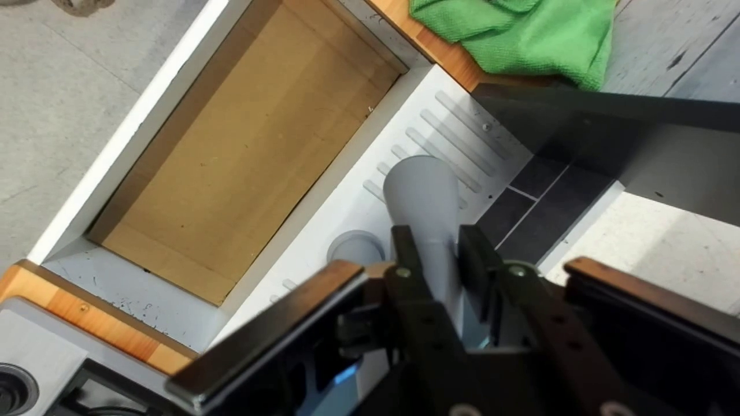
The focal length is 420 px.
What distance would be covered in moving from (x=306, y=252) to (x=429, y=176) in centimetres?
19.0

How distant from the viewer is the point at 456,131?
0.349 metres

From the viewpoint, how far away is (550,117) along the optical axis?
0.254m

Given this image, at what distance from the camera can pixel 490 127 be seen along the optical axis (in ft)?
1.154

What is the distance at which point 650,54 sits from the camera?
270 mm

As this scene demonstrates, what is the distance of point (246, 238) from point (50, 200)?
63.9 centimetres

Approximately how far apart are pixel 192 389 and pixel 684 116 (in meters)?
0.189

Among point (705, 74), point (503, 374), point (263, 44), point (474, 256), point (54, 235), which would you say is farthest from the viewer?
point (263, 44)

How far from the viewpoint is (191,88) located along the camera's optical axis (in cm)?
38.5

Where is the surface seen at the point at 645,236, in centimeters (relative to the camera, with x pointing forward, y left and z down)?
(112.6, -73.3, 7.3)

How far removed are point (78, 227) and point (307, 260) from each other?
20.2 cm

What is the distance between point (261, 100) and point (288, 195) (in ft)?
0.318

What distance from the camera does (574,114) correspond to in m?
0.227

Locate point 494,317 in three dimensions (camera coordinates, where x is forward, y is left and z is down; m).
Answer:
(0.133, -0.039, 0.034)

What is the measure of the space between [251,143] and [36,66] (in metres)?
0.636

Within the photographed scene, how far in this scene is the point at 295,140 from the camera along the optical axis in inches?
16.68

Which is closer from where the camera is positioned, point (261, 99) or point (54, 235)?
point (54, 235)

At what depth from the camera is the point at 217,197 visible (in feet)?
1.378

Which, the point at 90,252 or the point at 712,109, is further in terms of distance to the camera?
the point at 90,252

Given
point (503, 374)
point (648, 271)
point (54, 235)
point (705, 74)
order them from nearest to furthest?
point (503, 374), point (705, 74), point (54, 235), point (648, 271)

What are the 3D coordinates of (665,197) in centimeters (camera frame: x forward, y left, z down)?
(23.9, -16.7, -0.6)

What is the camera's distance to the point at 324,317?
4.15 inches

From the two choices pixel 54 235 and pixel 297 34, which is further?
pixel 297 34
